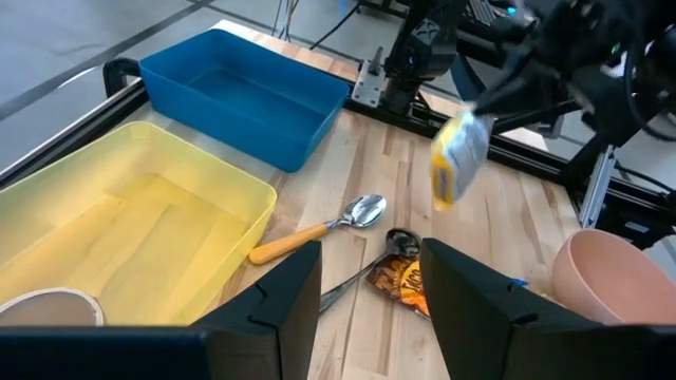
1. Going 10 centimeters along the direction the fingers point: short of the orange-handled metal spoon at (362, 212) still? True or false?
True
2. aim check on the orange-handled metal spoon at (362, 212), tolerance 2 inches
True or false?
False
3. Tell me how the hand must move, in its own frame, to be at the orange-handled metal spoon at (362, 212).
Right by 1.7 centimeters / down by 12.0 centimeters / forward by 31.4 centimeters
